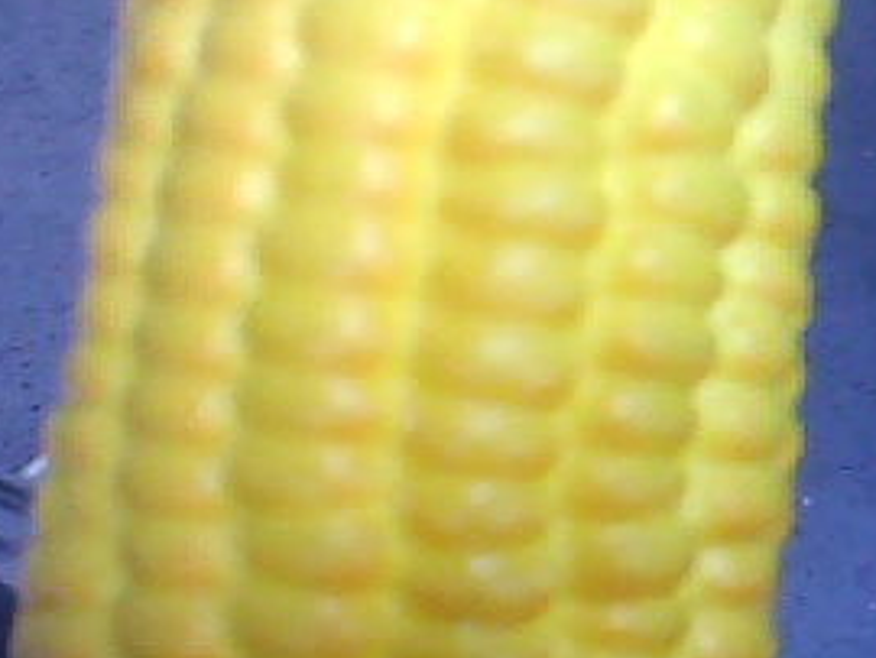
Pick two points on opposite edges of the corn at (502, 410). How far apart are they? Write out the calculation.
Real size ≈ 4.2 cm
Opposite edges: (69, 363), (795, 443)
Size in the image = √((795 − 69)² + (443 − 363)²) = 730 px
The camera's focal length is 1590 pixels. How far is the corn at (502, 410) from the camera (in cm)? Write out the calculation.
Depth = focal length × real size / size in the image = 1590 × 4.2 / 730 = 9.1 cm
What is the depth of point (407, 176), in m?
0.084
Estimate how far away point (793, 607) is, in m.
0.508
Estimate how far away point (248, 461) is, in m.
0.084
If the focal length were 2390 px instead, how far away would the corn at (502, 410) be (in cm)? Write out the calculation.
Depth = focal length × real size / size in the image = 2390 × 4.2 / 730 = 13.8 cm
